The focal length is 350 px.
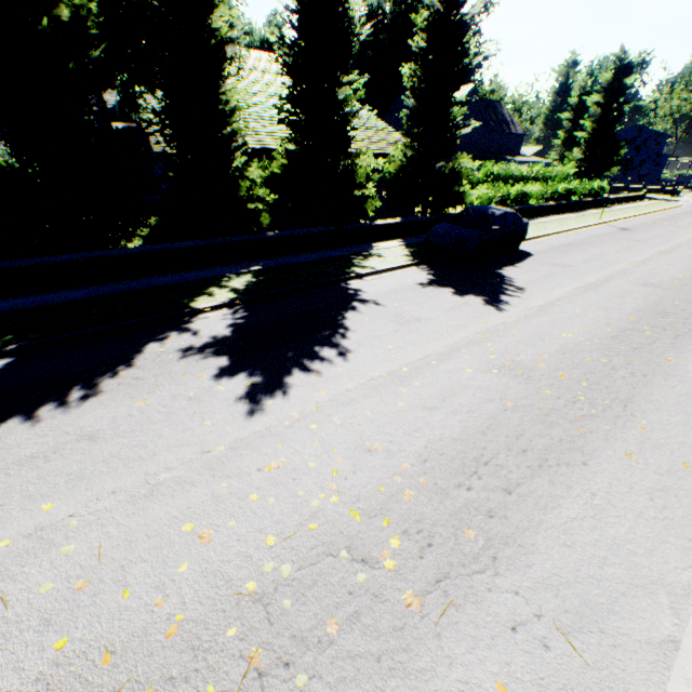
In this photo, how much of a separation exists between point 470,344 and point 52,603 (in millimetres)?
6628

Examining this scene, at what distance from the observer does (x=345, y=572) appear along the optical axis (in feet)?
9.87

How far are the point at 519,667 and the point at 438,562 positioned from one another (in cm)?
83

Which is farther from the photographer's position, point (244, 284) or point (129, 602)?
point (244, 284)

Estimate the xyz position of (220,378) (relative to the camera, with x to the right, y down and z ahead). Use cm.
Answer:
(-203, 53, 557)

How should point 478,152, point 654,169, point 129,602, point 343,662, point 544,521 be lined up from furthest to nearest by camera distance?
point 654,169, point 478,152, point 544,521, point 129,602, point 343,662

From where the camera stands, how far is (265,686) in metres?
2.35

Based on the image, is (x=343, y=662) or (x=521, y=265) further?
(x=521, y=265)

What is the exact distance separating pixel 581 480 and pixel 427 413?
1897mm

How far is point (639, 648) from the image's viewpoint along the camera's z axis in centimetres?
260

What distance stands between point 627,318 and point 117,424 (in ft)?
34.3

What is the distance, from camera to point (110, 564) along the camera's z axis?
3018 millimetres

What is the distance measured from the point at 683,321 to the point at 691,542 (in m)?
7.04

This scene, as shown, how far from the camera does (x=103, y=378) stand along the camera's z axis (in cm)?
551

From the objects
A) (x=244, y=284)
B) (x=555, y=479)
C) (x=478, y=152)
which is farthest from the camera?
(x=478, y=152)

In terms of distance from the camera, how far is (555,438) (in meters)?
4.55

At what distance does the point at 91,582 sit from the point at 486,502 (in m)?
3.71

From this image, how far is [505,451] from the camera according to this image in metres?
4.32

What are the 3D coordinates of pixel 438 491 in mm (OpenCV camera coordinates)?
(1007, 1584, 3770)

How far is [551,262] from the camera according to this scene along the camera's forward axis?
41.8 feet

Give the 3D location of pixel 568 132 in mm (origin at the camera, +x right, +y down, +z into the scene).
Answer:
(39635, -38092, 61719)

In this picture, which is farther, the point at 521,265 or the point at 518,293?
the point at 521,265

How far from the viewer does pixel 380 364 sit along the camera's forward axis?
19.9 ft
